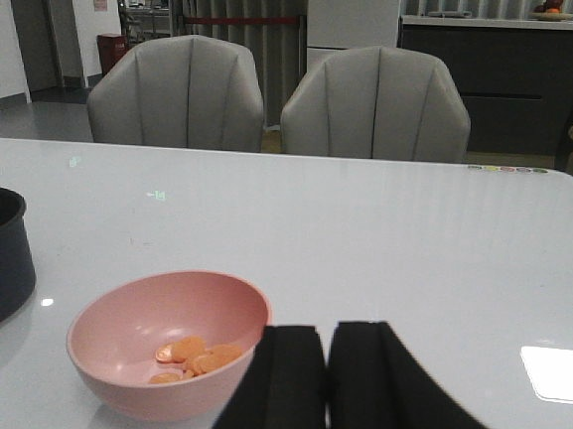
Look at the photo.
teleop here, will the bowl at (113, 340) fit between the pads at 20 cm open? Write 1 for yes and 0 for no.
1
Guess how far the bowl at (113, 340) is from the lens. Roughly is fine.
36 cm.
